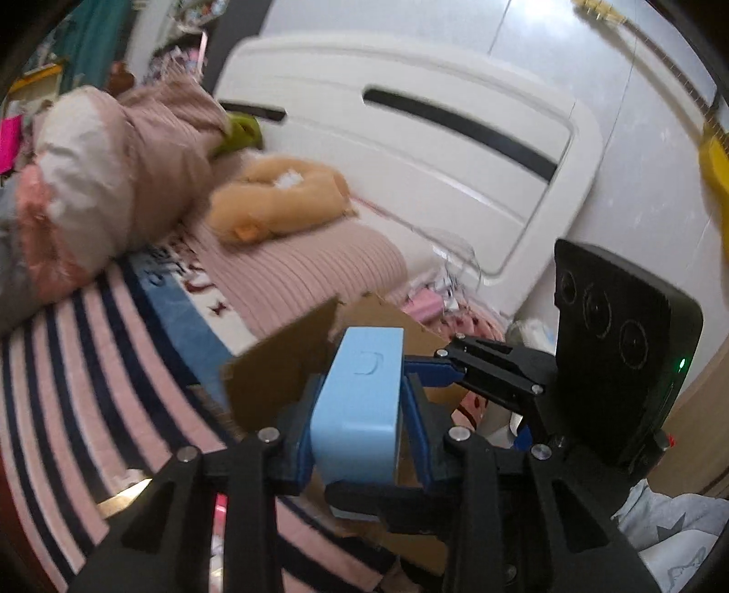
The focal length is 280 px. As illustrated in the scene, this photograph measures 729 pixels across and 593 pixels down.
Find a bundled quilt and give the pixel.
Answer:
(105,173)

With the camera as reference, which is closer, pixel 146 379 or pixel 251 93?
pixel 146 379

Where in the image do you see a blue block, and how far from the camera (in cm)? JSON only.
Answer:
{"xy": [359, 402], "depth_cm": 9.4}

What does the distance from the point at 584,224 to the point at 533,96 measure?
0.32 meters

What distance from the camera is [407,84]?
0.54 metres

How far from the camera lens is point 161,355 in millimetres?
329

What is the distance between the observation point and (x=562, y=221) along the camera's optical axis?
18.61 inches

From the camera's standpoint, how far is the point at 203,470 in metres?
0.07

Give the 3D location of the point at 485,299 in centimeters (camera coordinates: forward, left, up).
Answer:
(62.9, -29.2, 2.2)

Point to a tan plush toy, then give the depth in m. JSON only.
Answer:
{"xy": [278, 200], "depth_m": 0.457}

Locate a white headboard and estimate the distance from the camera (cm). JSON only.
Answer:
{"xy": [410, 151], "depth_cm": 60.7}

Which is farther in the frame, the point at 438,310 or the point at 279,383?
the point at 438,310

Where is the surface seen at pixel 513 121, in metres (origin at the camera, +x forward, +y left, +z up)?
(0.452, -0.333, 0.416)

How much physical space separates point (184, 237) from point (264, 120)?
59.7cm

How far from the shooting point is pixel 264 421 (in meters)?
0.28

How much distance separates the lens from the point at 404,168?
2.073 feet

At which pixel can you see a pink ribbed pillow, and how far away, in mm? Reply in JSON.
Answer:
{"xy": [315, 273], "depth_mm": 422}

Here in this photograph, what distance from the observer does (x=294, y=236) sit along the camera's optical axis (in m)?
0.49

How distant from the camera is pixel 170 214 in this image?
1.545ft

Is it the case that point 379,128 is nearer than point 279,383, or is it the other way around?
point 279,383

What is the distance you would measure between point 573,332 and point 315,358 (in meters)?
0.25

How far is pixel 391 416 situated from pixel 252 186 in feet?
1.64
